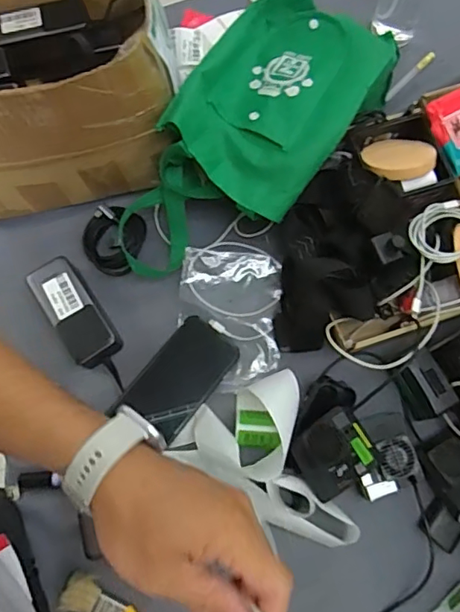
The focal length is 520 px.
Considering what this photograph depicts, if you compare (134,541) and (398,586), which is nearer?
(134,541)

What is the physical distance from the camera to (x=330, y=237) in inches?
23.88

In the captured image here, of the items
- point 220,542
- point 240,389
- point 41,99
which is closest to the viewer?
point 220,542

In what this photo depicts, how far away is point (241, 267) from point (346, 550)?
343 mm

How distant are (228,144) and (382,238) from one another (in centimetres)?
20.0

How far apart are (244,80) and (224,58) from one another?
38 millimetres

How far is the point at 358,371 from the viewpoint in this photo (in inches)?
25.23

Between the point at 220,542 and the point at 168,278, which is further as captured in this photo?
the point at 168,278

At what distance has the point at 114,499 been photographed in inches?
12.96

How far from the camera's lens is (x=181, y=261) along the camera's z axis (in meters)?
0.663

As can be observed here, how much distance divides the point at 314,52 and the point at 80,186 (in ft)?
1.100

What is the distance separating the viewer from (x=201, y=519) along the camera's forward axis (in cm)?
32.7

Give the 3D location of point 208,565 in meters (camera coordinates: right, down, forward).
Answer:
(-0.011, 0.149, 0.327)

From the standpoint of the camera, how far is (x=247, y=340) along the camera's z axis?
658 mm

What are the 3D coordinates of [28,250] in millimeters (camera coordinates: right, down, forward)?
(-267, -77, 716)

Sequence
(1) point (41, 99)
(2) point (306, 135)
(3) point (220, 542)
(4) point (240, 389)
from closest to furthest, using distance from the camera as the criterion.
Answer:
(3) point (220, 542), (1) point (41, 99), (2) point (306, 135), (4) point (240, 389)

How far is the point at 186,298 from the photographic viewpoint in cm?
66.6

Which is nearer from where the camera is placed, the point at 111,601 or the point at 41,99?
the point at 41,99

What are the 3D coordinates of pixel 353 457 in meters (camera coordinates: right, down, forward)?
(0.130, 0.157, 0.564)

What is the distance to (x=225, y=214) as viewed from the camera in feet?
2.256

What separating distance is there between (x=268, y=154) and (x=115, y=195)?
0.772 feet

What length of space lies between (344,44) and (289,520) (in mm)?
538

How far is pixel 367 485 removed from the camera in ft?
1.929
